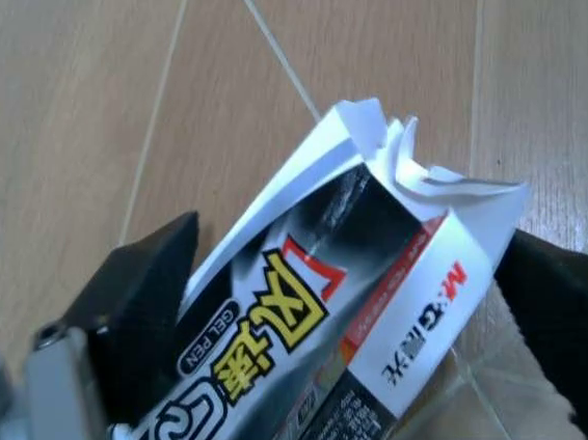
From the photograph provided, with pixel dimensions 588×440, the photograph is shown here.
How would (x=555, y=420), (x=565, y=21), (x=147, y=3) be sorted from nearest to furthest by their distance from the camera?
(x=555, y=420), (x=565, y=21), (x=147, y=3)

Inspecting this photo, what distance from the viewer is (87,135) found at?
0.158 metres

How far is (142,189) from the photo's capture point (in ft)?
0.490

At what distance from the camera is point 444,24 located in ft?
0.490

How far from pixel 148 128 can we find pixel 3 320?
0.087m

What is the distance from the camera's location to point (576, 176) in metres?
0.129

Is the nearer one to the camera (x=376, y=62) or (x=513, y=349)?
(x=513, y=349)

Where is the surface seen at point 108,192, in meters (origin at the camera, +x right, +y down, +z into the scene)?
(-0.083, -0.009, 0.151)

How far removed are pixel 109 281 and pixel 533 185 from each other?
0.152 metres

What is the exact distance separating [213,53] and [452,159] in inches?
4.52

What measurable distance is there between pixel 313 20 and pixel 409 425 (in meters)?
0.137

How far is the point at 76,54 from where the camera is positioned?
0.168 meters

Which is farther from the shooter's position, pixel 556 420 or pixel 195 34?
pixel 195 34

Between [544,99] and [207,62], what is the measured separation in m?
0.151

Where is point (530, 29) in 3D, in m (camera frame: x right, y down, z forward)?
(0.106, -0.064, 0.144)

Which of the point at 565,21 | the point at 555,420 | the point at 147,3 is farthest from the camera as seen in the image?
the point at 147,3

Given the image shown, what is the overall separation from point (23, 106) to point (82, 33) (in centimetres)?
3.9

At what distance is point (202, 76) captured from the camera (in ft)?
0.517

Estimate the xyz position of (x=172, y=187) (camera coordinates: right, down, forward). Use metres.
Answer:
(-0.053, -0.011, 0.148)

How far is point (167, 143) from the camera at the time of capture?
15.2 cm

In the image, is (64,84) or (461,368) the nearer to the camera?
(461,368)

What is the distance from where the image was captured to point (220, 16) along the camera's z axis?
164 millimetres

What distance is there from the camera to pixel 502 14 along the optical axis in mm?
147
